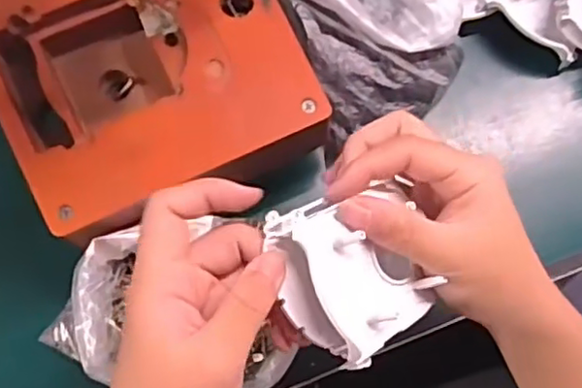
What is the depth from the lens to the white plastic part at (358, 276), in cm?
29.0
